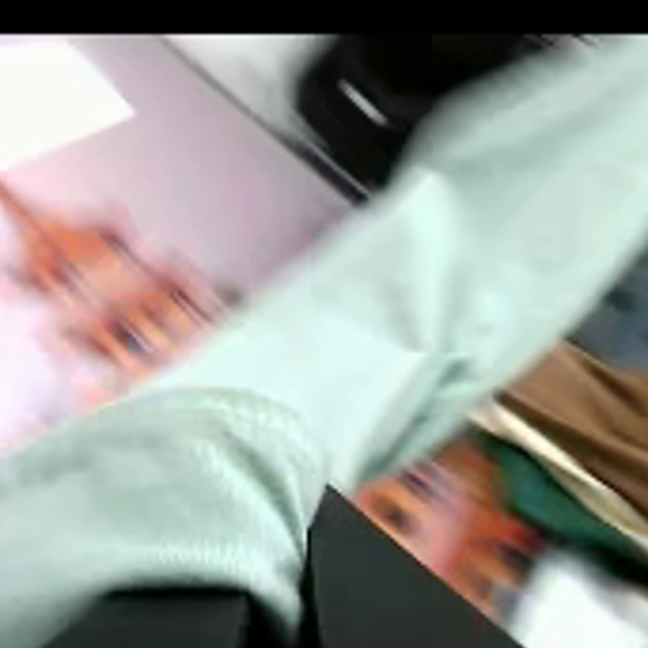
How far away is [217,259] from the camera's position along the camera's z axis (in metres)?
1.091

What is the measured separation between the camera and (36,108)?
114.6 centimetres

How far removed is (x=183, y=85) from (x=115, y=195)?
0.313 m

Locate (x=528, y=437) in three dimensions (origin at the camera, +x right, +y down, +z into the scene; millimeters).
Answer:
(229, 128, 1028)

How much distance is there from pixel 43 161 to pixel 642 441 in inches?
30.34

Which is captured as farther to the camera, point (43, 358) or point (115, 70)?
point (115, 70)

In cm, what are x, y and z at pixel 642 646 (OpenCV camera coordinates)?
(32.1, 32.5, 91.8)

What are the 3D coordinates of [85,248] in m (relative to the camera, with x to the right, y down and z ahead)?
(-0.265, -0.085, 1.007)

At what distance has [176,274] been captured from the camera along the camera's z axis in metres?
1.040

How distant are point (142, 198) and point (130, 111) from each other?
181 mm

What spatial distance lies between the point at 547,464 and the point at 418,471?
5.97 inches

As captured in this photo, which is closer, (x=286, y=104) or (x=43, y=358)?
(x=43, y=358)

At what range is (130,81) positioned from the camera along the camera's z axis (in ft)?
4.195

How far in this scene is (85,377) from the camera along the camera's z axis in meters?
0.874

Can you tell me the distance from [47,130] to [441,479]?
0.637 m

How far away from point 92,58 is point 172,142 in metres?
0.183

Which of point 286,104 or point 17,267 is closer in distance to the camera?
point 17,267

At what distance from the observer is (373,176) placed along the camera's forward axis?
1354mm

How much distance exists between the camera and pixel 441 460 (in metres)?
1.018

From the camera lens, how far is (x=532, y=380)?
3.467 ft

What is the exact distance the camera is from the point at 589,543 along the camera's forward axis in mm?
1006
